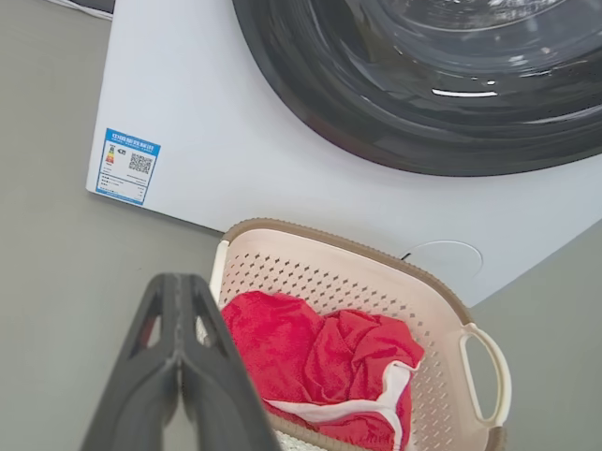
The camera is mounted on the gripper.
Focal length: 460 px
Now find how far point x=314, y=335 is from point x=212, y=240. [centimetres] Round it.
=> Roughly 19 centimetres in a straight line.
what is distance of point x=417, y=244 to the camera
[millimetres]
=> I'd estimate 658 millimetres.
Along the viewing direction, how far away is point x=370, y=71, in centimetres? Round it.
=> Roughly 46 centimetres.
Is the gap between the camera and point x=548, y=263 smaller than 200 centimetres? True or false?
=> True
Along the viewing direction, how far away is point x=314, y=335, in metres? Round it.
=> That's 0.56 metres.
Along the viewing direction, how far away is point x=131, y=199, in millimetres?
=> It's 582 millimetres away.
